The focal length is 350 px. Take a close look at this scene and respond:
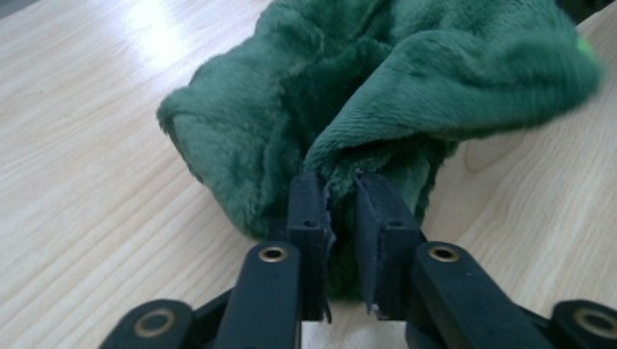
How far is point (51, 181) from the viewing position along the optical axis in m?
0.191

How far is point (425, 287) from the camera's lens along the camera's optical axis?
0.211 feet

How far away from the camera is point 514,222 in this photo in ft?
0.447

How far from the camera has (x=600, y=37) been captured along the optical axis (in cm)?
19.5

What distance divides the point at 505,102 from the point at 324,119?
55 mm

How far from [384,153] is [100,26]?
321 millimetres

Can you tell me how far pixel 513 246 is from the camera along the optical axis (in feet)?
0.428

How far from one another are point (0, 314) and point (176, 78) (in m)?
0.162

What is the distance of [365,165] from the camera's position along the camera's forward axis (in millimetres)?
103

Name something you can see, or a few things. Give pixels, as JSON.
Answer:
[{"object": "cloth", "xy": [379, 102]}]

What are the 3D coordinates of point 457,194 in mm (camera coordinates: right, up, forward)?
(64, -9, 148)

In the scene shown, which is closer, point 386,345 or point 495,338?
point 495,338

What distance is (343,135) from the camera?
0.315ft

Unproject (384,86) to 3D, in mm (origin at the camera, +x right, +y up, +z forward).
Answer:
(20, 23, 92)

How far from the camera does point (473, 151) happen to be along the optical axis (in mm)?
160

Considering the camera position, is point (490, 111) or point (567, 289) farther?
point (567, 289)

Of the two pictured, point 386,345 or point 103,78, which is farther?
point 103,78

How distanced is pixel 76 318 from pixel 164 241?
4.5cm
